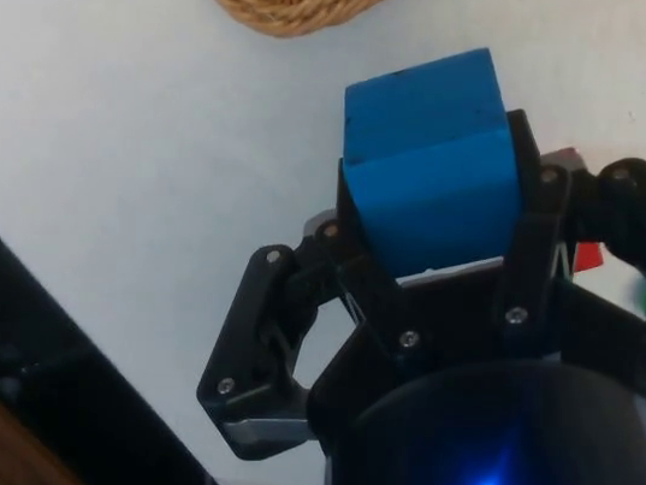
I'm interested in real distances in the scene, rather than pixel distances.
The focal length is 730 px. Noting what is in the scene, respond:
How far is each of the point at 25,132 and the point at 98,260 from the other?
10.4 cm

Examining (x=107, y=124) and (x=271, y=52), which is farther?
(x=107, y=124)

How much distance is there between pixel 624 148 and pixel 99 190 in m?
0.32

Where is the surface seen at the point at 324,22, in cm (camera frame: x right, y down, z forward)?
(0.1, -9.1, 30.8)

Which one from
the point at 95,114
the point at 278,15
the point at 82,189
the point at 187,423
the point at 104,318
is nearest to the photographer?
the point at 278,15

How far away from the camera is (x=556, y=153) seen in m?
0.40

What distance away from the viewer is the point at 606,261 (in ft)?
1.47

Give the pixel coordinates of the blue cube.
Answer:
(431, 170)

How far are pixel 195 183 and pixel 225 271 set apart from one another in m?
0.07

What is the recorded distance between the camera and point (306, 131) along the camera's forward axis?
0.42 m

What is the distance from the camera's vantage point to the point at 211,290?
1.716 feet

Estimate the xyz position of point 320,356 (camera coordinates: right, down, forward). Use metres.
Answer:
(-0.002, 0.086, 0.550)

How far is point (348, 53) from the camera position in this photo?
1.274 ft

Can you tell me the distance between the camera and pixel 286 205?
0.46 meters

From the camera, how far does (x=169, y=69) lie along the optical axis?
0.41m

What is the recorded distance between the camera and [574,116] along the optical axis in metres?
0.39

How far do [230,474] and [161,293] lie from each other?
0.23m

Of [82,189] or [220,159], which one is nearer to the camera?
[220,159]
